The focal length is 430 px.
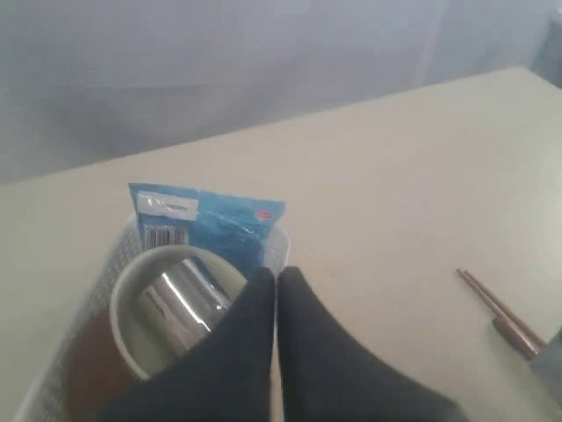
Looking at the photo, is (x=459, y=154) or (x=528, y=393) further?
(x=459, y=154)

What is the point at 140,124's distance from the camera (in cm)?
87.8

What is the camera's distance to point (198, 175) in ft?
1.843

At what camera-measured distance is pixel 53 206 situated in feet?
1.618

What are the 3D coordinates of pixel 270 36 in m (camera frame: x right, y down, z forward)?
(-0.017, -0.312, 0.874)

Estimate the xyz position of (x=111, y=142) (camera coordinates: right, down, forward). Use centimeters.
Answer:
(-33.9, -9.8, 87.6)

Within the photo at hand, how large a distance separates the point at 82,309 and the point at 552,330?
1.493ft

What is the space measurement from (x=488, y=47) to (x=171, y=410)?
134.8 cm

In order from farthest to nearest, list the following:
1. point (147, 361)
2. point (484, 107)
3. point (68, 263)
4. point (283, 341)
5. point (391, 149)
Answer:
1. point (484, 107)
2. point (391, 149)
3. point (68, 263)
4. point (147, 361)
5. point (283, 341)

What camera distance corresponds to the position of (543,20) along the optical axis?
1.216 m

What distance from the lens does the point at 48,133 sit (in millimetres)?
804

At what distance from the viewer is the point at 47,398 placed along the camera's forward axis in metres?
0.288

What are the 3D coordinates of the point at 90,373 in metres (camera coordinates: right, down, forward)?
(-0.132, 0.127, 0.306)

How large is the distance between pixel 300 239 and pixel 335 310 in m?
0.096

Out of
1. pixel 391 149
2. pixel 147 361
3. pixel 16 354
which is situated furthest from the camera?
pixel 391 149

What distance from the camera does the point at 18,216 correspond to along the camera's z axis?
1.563 ft

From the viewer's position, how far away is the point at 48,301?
409 mm

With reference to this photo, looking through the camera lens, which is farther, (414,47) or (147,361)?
(414,47)

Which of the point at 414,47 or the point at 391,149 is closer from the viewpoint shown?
the point at 391,149

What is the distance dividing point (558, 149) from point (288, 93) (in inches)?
21.15

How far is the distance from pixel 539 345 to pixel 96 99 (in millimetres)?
773

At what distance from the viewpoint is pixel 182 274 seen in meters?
0.327
